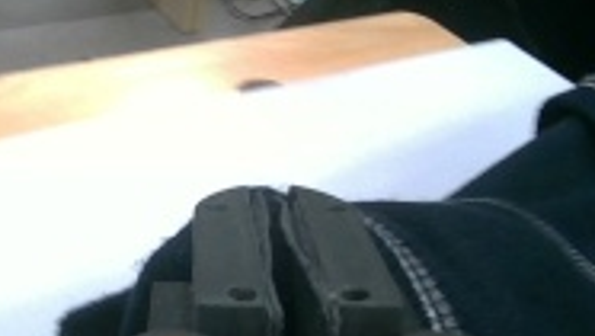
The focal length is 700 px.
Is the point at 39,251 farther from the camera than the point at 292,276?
Yes

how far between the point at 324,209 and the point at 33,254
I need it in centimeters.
Approximately 25.4cm

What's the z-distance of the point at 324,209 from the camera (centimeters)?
Approximately 11.2cm

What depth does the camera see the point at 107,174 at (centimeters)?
Approximately 38.5cm

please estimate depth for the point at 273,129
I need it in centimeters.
Approximately 46.4cm

